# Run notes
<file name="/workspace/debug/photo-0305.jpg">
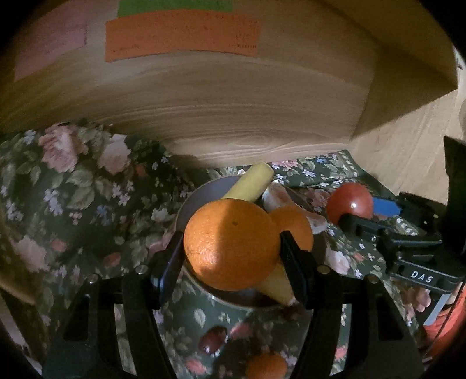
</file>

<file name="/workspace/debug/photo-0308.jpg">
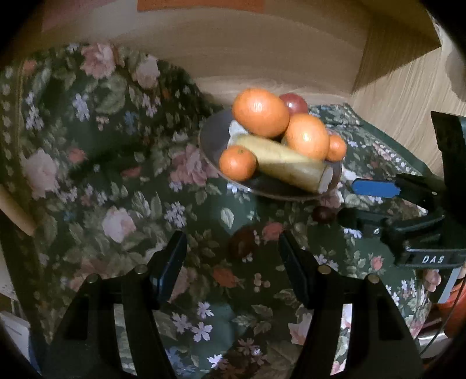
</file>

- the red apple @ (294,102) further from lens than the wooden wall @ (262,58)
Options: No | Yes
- No
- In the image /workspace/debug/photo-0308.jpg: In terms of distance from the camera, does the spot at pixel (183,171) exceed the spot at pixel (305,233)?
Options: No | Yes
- Yes
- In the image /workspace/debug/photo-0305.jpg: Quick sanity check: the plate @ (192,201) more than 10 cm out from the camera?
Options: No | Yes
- Yes
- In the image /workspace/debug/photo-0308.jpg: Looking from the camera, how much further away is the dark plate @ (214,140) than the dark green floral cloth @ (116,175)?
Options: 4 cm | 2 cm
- 4 cm
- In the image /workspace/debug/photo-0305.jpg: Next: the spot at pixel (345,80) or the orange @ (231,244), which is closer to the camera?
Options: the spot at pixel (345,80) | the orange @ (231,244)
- the orange @ (231,244)
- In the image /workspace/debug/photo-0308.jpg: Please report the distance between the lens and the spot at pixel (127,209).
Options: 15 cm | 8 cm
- 15 cm
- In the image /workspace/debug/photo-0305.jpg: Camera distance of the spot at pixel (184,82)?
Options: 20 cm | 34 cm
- 20 cm
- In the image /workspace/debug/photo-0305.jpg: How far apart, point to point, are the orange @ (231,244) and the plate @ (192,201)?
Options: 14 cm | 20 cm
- 14 cm
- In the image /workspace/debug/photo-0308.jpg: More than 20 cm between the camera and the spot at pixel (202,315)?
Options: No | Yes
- No
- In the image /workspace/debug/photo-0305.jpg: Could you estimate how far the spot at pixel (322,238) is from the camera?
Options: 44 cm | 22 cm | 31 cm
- 22 cm
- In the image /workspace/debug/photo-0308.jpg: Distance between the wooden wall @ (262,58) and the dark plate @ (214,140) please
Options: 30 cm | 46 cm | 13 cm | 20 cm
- 20 cm
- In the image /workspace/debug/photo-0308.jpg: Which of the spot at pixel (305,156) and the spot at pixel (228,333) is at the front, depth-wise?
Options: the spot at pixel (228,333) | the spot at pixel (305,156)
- the spot at pixel (228,333)
